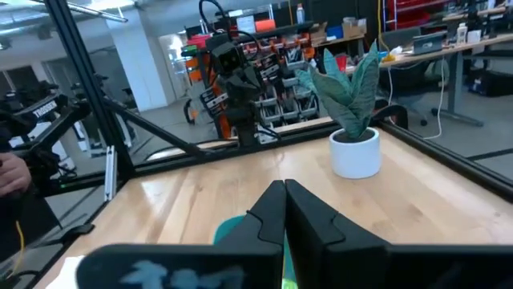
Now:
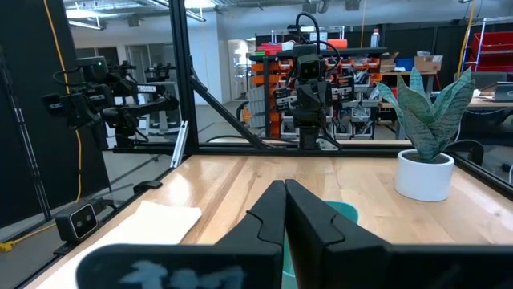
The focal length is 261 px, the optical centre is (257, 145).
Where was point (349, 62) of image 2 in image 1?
[281, 41]
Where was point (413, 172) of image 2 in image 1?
[345, 153]
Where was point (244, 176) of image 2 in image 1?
[185, 192]
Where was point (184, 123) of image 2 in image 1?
[110, 148]
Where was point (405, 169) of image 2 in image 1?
[337, 152]
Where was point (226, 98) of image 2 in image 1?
[170, 98]
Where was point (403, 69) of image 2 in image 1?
[334, 37]
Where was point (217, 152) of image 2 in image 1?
[155, 170]
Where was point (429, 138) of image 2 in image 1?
[351, 118]
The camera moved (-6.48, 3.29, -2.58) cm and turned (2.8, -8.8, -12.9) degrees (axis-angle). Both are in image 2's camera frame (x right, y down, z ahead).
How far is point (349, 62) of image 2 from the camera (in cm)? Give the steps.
Match in image 1: (281, 41)
Lens distortion: small
With the camera's turn undone = (281, 41) rotated by (-2.8, 8.8, 12.9) degrees = (343, 65)
Parallax in x = 343 - 349 = -6 px, too small to triangulate
Estimated depth ≈ 218.5 cm
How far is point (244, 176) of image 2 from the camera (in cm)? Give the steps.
Match in image 1: (185, 192)
Lens distortion: small
With the camera's turn undone = (185, 192) rotated by (-2.8, 8.8, 12.9) degrees = (216, 191)
Parallax in x = 216 - 244 = -28 px
Pixels from centre = 216 - 257 = -41 px
Depth = (focal length * move right - pixels from centre * move ahead) / parallax = (261 * (-6.48) - (-41) * (-2.58)) / (-28) = (-1691.28 - 105.78) / (-28) = -1797.06 / (-28) = 64.2 cm
